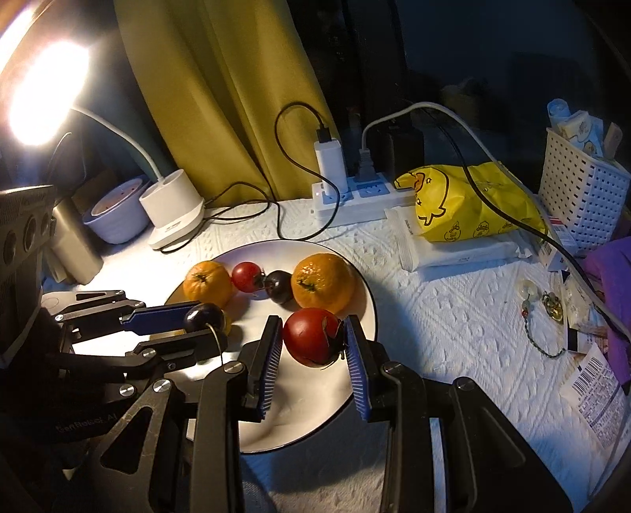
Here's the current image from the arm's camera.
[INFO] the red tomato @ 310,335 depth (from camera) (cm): 10.7
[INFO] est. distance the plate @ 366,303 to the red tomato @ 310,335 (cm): 6.1
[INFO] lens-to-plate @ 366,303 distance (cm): 15.6
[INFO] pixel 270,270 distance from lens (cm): 21.6
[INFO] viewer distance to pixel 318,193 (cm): 28.6
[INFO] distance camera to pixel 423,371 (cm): 13.5
